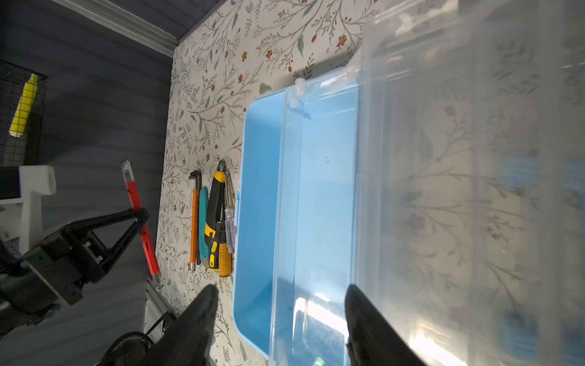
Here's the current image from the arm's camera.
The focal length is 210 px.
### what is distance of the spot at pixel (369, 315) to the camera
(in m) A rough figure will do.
about 0.08 metres

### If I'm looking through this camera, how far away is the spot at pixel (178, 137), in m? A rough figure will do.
about 0.58 metres

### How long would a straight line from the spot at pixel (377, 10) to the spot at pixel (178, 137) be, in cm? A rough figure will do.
about 55 centimetres

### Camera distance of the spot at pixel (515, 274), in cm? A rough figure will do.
about 16 centimetres

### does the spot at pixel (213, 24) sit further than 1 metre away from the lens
no

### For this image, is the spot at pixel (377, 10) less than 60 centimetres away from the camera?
yes

